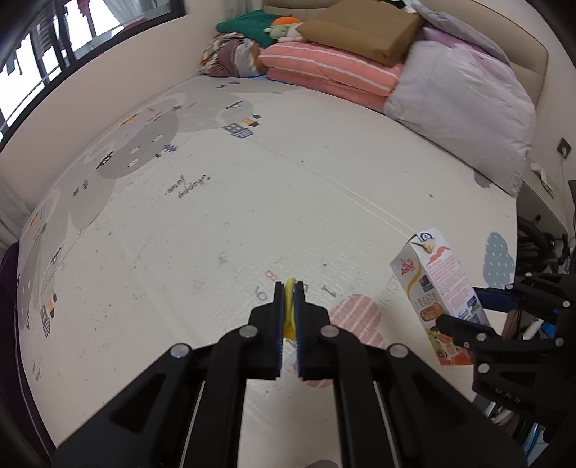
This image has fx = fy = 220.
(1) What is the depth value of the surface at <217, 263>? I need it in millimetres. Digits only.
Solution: 362
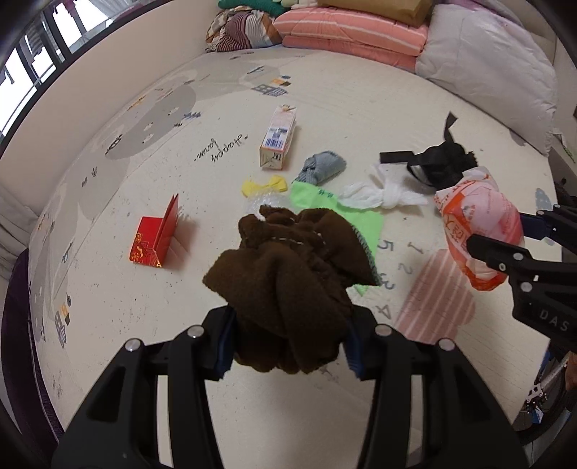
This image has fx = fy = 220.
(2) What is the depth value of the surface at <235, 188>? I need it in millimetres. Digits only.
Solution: 347
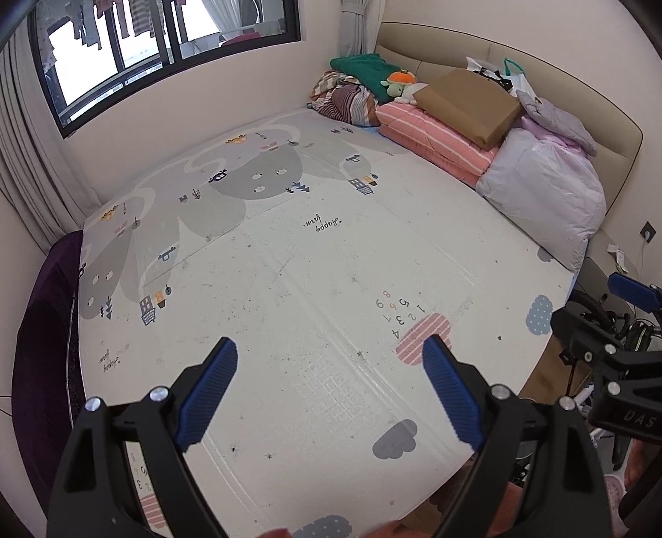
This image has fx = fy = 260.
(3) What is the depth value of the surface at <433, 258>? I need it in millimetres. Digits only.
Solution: 704
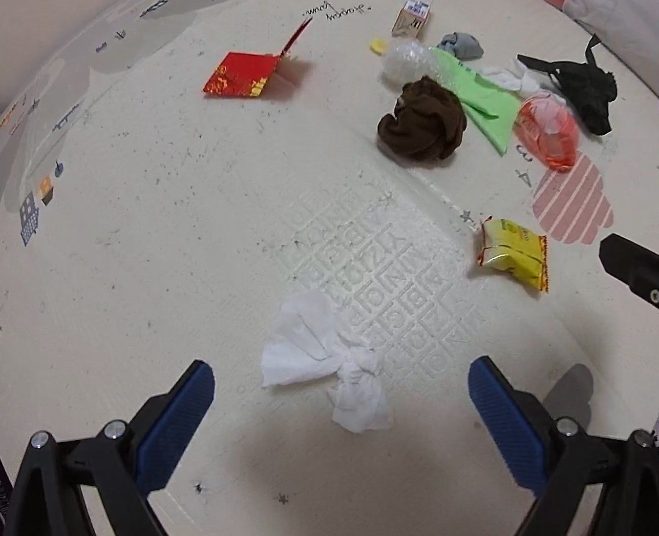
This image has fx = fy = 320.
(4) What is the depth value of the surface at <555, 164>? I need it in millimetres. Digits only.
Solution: 279
